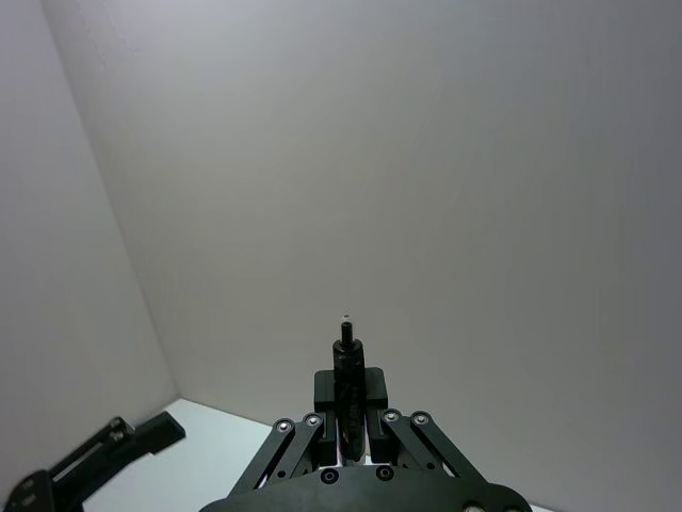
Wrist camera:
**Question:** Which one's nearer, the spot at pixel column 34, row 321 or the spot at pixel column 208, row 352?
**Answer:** The spot at pixel column 34, row 321.

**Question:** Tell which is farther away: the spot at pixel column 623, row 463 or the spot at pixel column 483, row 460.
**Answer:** The spot at pixel column 483, row 460.

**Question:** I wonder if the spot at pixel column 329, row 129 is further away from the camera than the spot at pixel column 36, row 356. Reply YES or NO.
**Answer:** NO.

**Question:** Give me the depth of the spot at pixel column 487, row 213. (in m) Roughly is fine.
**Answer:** 0.47 m.

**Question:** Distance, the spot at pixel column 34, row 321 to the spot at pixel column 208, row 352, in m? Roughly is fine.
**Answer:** 0.32 m.

